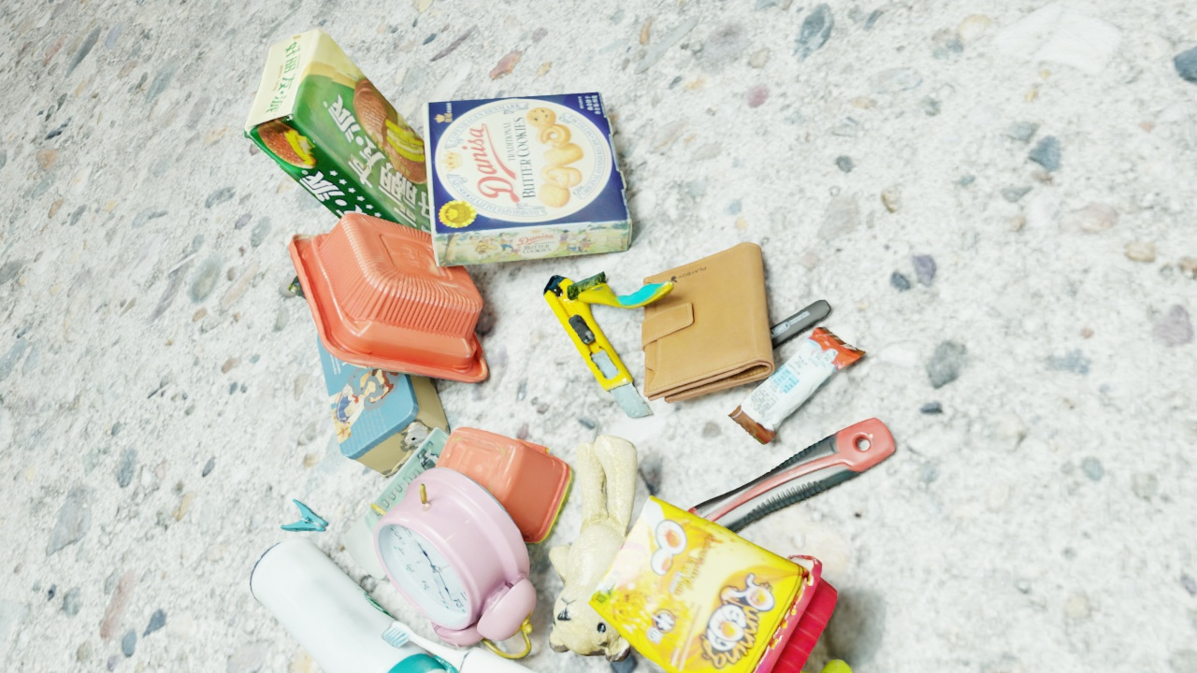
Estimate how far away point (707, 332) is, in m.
0.677
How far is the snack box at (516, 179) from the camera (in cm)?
82.1
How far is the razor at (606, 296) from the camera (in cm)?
72.7
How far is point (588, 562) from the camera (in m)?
0.583
